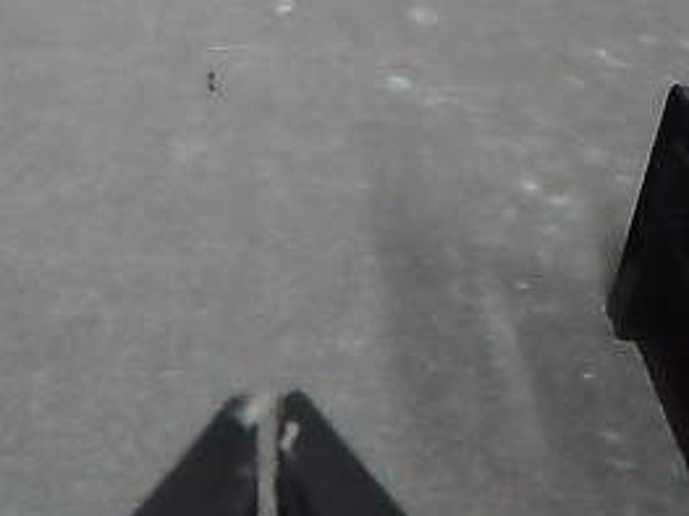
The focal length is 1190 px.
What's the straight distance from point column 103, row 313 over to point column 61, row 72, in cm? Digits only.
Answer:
16.0
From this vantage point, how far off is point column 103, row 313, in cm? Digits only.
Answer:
34.8
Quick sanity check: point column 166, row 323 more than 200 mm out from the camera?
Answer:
yes
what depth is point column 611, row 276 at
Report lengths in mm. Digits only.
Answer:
393
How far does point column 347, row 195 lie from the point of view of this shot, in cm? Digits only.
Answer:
41.6
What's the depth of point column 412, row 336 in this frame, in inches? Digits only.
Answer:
14.0
